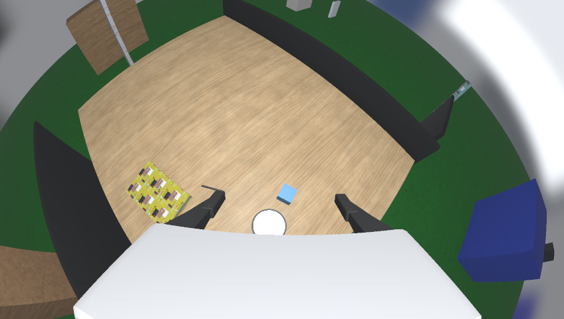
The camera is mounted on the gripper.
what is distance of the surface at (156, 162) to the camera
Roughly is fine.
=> 53 centimetres
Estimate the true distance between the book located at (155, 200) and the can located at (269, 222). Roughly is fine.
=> 32 centimetres
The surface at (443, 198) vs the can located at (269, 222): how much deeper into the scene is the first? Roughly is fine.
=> 117 centimetres
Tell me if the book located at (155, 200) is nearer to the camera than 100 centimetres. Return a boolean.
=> true
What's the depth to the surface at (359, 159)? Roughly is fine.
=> 61 centimetres
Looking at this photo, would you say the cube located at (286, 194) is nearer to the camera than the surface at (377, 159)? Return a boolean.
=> true
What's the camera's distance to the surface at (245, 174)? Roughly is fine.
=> 55 centimetres
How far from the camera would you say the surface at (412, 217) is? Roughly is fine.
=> 146 centimetres
